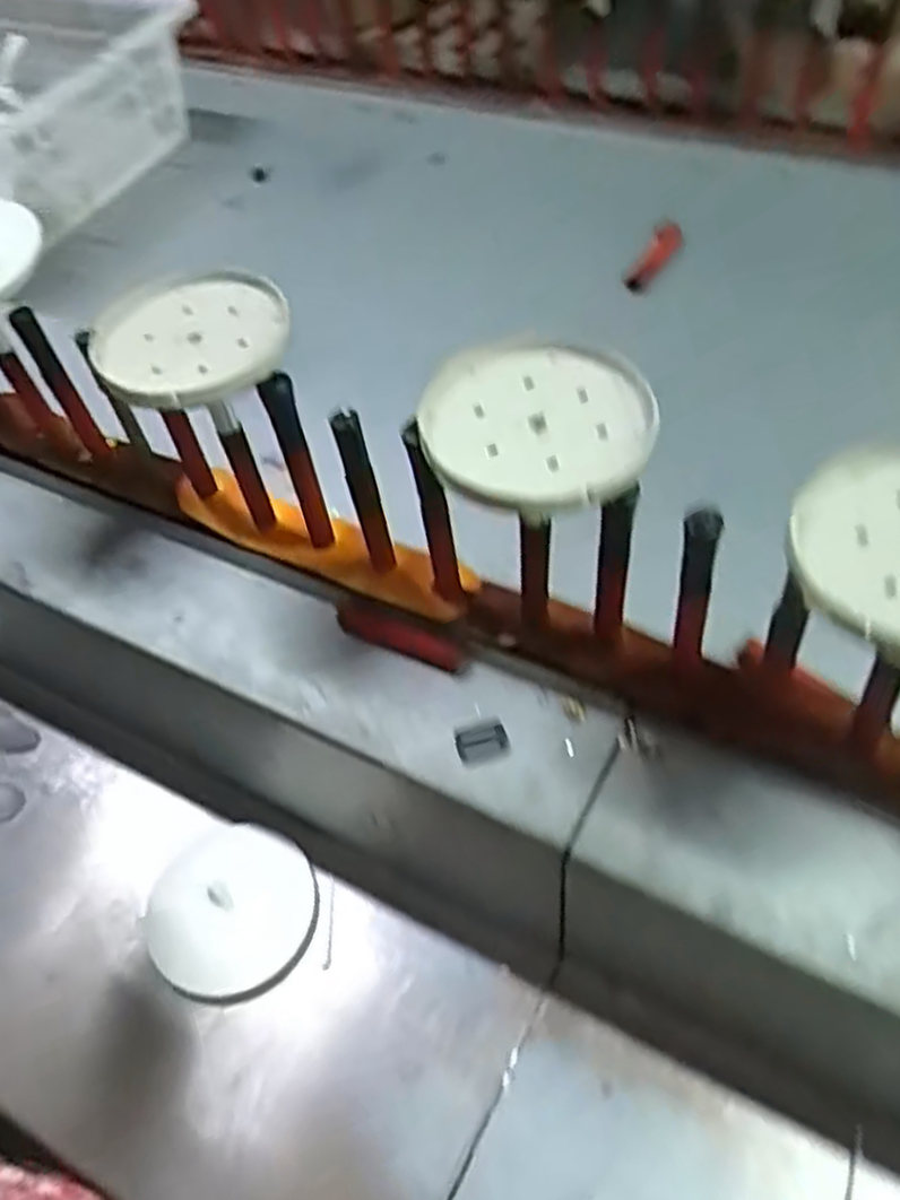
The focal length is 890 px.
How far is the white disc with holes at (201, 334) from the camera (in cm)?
50.9
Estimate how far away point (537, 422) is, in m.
0.415
